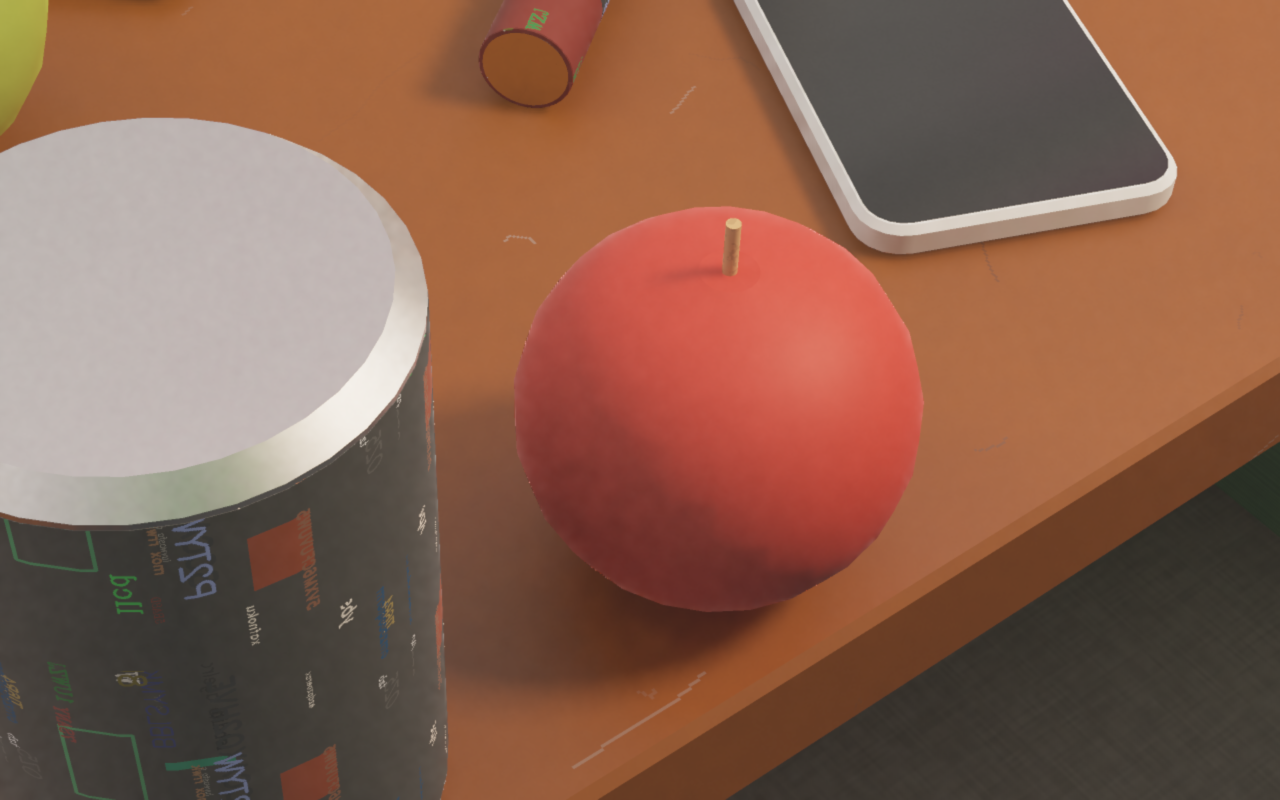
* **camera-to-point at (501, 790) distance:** 36.7 centimeters
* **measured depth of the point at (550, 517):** 37.6 centimeters
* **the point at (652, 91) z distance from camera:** 49.2 centimeters
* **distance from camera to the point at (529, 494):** 41.1 centimeters
